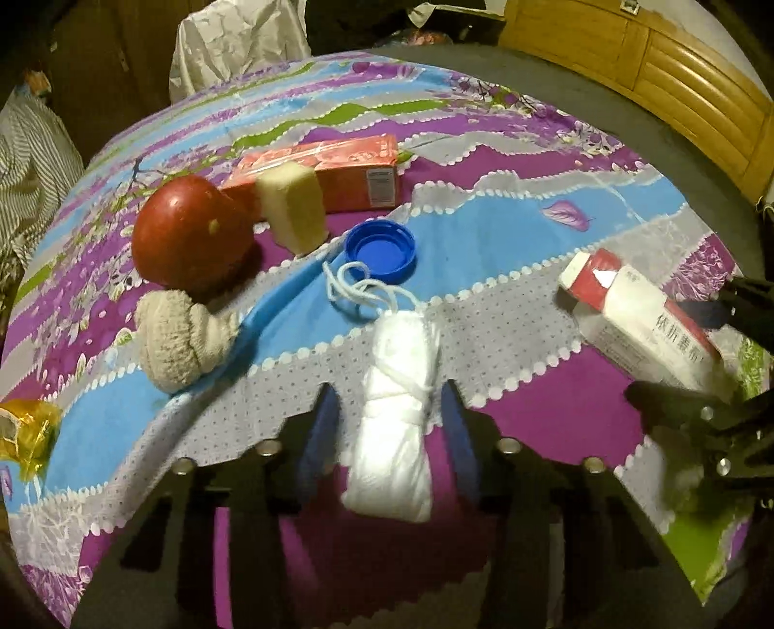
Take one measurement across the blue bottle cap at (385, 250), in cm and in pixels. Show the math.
Real size: about 4.2 cm
Opposite edges: (346, 235), (416, 262)
Size in the image = sqrt((416 - 346)^2 + (262 - 235)^2) = 75 px
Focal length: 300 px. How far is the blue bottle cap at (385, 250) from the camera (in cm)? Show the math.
Depth = focal length * real size / size in the image = 300 * 4.2 / 75 = 16.8 cm
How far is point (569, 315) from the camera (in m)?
0.140
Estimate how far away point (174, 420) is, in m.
0.102
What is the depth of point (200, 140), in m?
0.303
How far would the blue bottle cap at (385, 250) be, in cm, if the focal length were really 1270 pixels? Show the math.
Depth = focal length * real size / size in the image = 1270 * 4.2 / 75 = 71.1 cm
